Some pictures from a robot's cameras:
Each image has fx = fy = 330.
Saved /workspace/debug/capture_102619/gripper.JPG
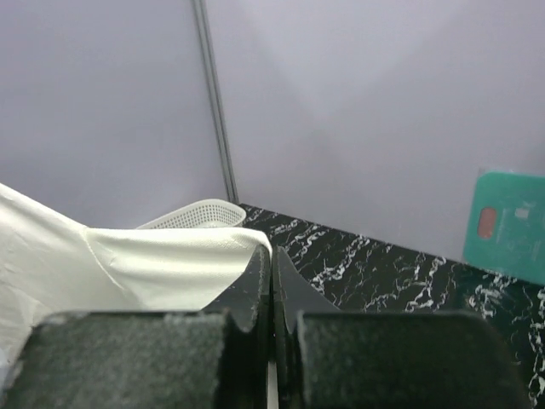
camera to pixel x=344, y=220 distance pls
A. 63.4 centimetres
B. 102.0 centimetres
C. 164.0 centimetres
B
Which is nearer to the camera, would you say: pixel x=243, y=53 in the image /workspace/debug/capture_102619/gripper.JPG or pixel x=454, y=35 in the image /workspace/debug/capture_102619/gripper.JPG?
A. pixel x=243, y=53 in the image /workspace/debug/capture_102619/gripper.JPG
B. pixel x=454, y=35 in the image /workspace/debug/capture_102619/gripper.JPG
B
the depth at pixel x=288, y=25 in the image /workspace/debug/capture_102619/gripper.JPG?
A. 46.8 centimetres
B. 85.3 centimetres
B
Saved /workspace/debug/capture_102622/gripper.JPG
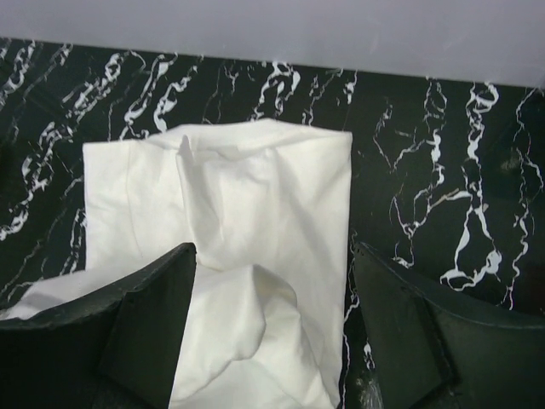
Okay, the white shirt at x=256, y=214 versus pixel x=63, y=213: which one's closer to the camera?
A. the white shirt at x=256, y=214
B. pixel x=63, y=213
A
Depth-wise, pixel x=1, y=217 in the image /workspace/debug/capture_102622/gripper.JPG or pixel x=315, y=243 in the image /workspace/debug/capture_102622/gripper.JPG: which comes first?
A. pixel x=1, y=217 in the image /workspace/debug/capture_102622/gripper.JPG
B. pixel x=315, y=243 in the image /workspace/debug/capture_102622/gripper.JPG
B
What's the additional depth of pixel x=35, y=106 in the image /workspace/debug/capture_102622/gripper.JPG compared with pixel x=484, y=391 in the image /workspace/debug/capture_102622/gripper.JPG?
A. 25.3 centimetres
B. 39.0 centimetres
B
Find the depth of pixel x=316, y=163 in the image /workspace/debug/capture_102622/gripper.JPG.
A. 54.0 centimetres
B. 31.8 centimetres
B
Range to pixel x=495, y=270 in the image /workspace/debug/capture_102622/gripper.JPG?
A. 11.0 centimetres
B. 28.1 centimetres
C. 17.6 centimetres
B
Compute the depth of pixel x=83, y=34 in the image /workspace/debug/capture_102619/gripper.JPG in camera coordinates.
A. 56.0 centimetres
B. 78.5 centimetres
B
